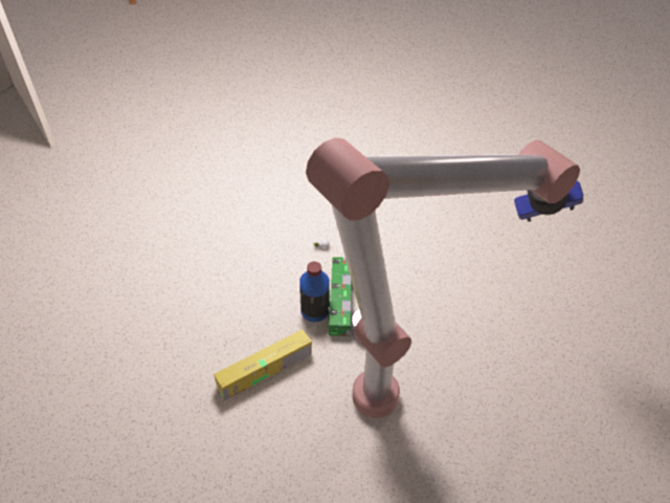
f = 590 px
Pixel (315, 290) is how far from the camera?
1.21 meters
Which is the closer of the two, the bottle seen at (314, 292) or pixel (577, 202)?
pixel (577, 202)
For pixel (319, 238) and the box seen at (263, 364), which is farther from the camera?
pixel (319, 238)
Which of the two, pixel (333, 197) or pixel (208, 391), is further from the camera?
pixel (208, 391)
